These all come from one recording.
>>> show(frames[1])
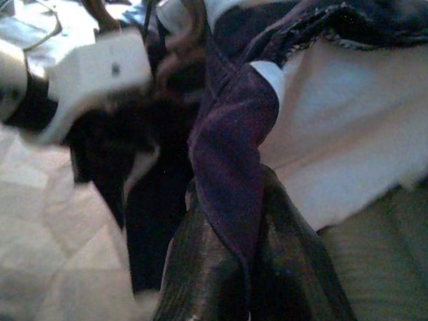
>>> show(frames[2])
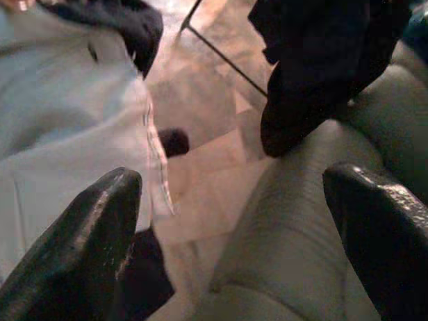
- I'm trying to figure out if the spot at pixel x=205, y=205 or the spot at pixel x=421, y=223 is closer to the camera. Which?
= spot at pixel x=421, y=223
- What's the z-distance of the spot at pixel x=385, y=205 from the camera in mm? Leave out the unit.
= 70
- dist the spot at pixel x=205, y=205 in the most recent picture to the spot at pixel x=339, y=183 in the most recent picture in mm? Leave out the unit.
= 859
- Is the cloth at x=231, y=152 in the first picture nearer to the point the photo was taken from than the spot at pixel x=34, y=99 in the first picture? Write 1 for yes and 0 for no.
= 1
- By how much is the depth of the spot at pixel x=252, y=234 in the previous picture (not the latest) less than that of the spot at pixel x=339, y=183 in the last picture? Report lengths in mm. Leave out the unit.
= 29
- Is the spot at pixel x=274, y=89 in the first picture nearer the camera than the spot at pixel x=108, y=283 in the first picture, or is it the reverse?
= spot at pixel x=274, y=89 in the first picture
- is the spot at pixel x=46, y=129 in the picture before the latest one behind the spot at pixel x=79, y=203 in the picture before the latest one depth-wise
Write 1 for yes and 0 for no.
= 0
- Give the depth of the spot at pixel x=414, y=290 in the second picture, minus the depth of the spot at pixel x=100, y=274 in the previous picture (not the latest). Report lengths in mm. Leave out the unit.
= -740
